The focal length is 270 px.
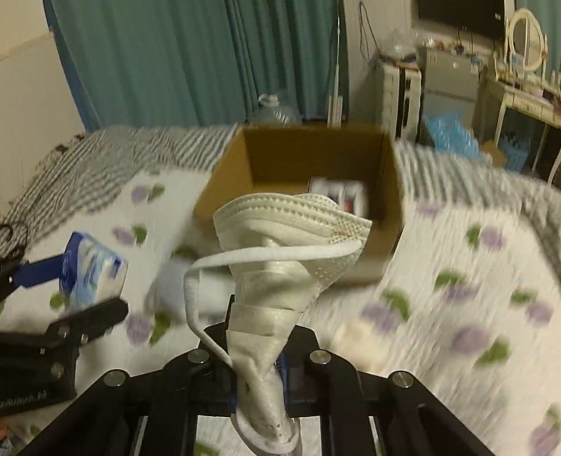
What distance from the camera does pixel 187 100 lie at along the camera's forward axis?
1.501 meters

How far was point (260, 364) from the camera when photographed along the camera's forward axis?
3.02 inches

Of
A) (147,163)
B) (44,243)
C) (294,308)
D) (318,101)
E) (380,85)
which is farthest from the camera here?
(318,101)

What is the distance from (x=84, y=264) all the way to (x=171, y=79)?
1557 millimetres

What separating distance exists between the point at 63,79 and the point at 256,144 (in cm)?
88.7

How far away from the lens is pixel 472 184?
0.415 m

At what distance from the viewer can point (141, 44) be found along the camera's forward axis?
1.028 m

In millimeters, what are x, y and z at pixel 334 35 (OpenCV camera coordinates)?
(449, -1477, 1695)

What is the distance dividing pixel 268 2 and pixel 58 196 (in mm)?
2061

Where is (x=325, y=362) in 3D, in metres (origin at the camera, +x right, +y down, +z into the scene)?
(0.016, 0.043, 0.081)

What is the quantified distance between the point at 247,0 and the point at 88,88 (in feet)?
5.060

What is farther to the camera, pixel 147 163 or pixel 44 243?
pixel 147 163

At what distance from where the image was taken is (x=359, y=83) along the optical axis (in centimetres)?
185.5

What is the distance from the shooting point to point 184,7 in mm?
1215

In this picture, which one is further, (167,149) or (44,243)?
(167,149)

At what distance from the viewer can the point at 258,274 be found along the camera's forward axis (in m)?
0.085

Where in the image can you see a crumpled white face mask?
(280, 254)

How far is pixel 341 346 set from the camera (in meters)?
0.214
